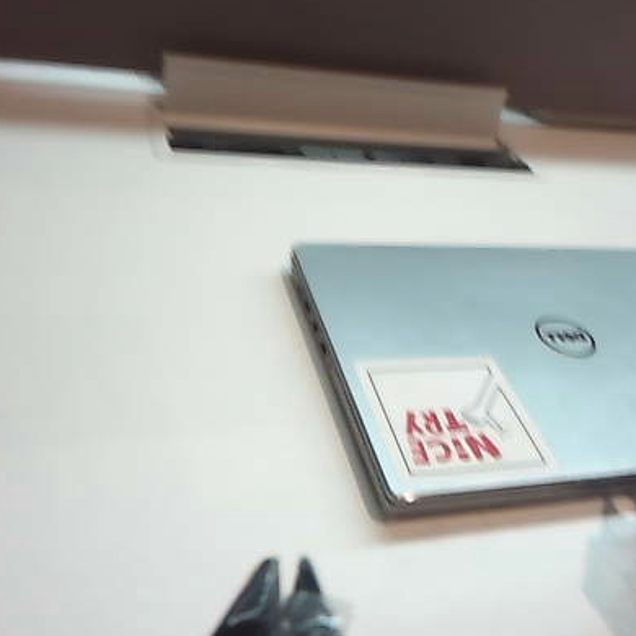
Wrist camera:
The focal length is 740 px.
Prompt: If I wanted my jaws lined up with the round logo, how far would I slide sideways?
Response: Right: 14.2 cm

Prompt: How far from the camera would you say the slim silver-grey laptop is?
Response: Approximately 43.8 cm

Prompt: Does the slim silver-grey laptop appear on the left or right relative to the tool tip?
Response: Right

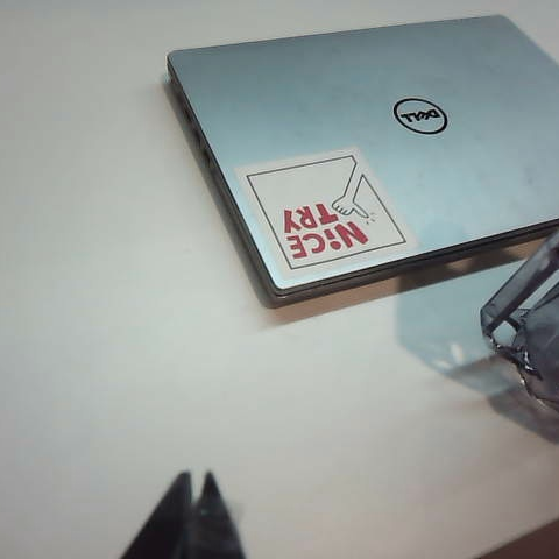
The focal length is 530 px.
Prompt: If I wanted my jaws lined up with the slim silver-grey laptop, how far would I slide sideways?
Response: Right: 9.1 cm

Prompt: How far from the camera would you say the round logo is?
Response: Approximately 39.0 cm

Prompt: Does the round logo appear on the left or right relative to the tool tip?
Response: Right

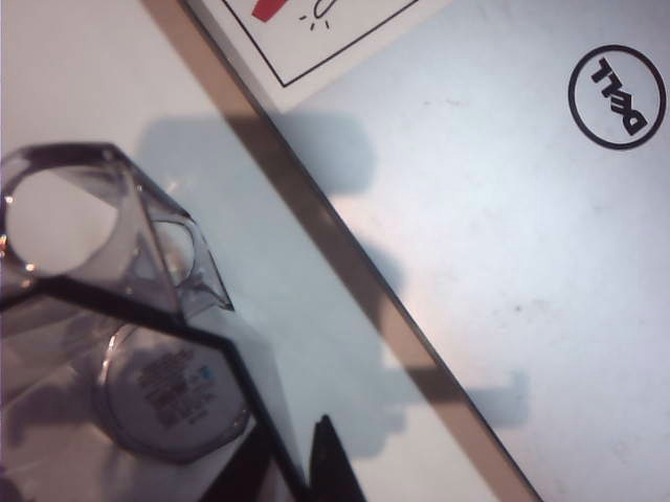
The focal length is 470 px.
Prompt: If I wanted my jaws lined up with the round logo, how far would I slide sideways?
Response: Right: 11.1 cm

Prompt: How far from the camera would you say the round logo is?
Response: Approximately 18.1 cm

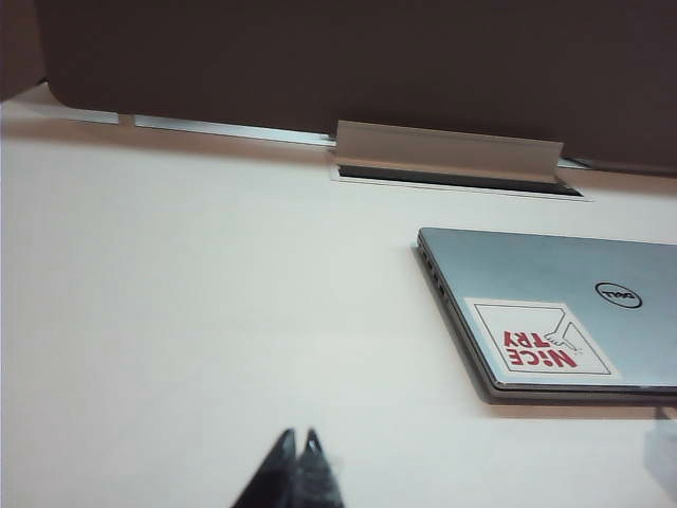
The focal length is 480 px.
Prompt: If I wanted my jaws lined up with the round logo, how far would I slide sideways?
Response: Right: 25.0 cm

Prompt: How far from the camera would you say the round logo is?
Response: Approximately 44.0 cm

